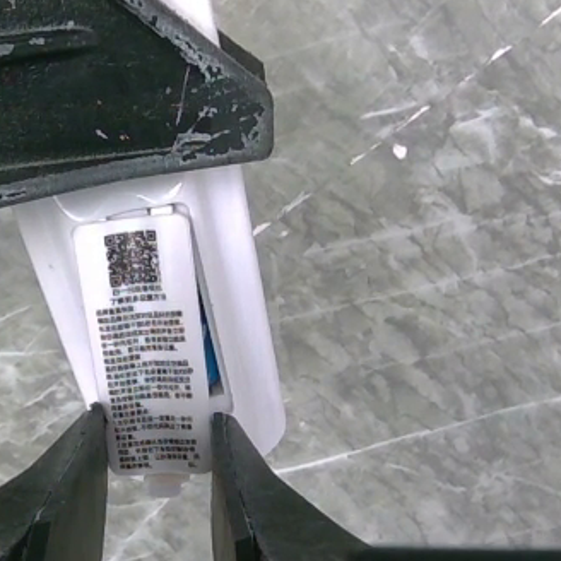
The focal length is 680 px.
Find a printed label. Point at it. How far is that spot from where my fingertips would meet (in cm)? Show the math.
Where the fingertips would meet: at (157, 425), depth ≈ 14.9 cm
Printed label: at (137, 269), depth ≈ 13.7 cm
Forward = object depth - fingertip depth = 13.7 - 14.9 = -1.2 cm
Right of the fingertips ≈ -0.4 cm
Down from the fingertips ≈ -3.3 cm
Straight-line distance = √(forward² + right² + down²) = √((-1.2)² + (-0.4)² + (-3.3)²) = 3.5 cm
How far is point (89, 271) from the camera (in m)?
0.14
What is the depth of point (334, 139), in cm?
29.4
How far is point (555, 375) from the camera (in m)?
0.33
